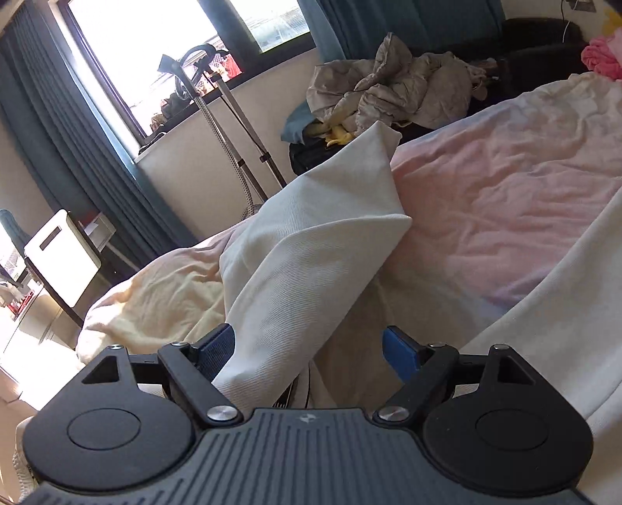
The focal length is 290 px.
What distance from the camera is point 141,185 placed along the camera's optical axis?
4.628ft

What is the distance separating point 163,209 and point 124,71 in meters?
0.947

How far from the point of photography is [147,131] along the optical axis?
4.906 ft

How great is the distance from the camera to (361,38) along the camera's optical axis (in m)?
1.099

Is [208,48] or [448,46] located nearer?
[208,48]

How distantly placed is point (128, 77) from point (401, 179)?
1.819 meters

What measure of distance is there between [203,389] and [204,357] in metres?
0.042

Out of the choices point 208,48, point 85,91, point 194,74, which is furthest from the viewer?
point 85,91

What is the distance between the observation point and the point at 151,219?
152.2cm

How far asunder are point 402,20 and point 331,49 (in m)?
0.442

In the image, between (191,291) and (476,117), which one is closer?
(191,291)

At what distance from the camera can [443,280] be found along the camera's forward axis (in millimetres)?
232

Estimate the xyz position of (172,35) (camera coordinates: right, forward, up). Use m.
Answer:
(-0.776, 1.167, 1.292)

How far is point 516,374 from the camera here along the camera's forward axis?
7.2cm

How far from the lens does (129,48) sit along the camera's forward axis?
45.15 inches

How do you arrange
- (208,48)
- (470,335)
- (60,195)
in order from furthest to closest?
(60,195) → (208,48) → (470,335)

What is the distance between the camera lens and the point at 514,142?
0.312m

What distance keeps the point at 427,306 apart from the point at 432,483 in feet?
0.646

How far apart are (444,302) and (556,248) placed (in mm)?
123

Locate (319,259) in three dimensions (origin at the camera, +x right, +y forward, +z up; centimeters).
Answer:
(0.7, 16.9, 0.0)

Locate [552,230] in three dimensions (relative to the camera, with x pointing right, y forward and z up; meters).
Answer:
(0.233, 0.204, 0.028)

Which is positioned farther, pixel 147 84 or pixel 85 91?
pixel 147 84

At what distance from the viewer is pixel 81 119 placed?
109.9cm
